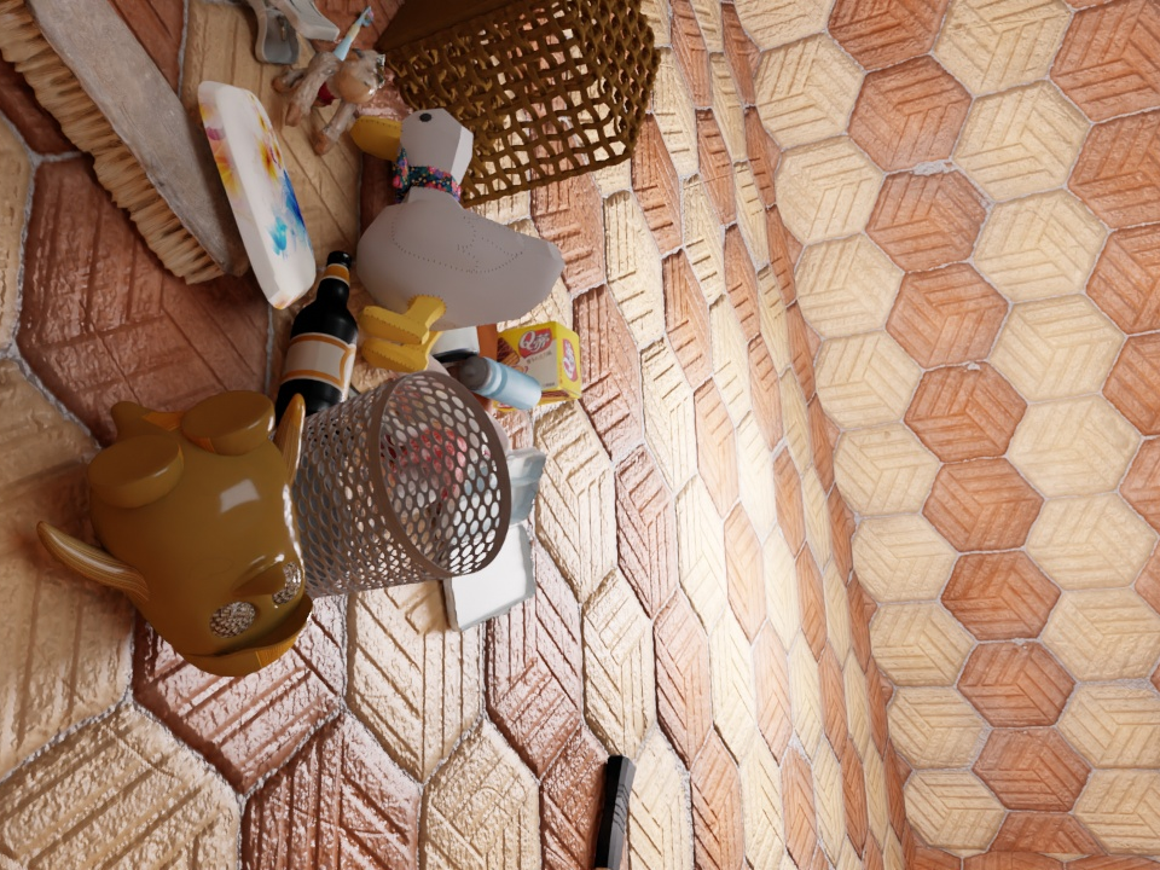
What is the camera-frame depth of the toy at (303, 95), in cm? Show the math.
Edge pixels: (362, 49), (291, 126)
Actual size parallel to the image plane: about 9.8 cm
Apparent size = sqrt((362 - 291)^2 + (126 - 49)^2) = 105 px
Focal length: about 1110 px
Depth = focal length * actual size / apparent size = 1110 * 9.8 / 105 = 103.6 cm
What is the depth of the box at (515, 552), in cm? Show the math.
Edge pixels: (542, 451), (456, 629)
Actual size parallel to the image plane: about 22.0 cm
Apparent size = sqrt((542 - 456)^2 + (629 - 451)^2) = 198 px
Depth = focal length * actual size / apparent size = 1110 * 22.0 / 198 = 123.3 cm
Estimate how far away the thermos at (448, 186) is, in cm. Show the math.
Edge pixels: (400, 146), (448, 358)
Actual size parallel to the image plane: about 23.1 cm
Apparent size = sqrt((448 - 400)^2 + (358 - 146)^2) = 217 px
Depth = focal length * actual size / apparent size = 1110 * 23.1 / 217 = 118.2 cm
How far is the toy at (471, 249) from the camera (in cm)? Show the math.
Edge pixels: (419, 110), (419, 369)
Actual size parallel to the image plane: about 25.4 cm
Apparent size = 369 - 110 = 259 px
Depth = focal length * actual size / apparent size = 1110 * 25.4 / 259 = 108.9 cm
